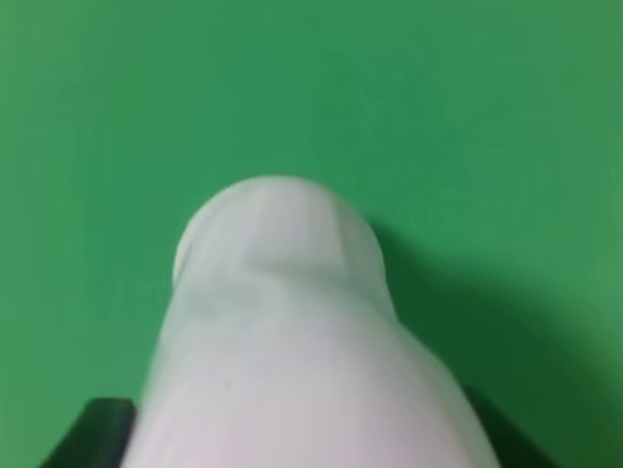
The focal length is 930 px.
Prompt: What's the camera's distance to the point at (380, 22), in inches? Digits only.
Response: 9.3

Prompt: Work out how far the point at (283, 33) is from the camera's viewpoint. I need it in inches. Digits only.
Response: 9.5

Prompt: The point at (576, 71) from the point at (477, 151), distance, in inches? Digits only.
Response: 1.2

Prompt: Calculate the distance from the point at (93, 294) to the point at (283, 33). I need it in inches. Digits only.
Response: 3.2

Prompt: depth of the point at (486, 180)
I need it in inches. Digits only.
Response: 8.8

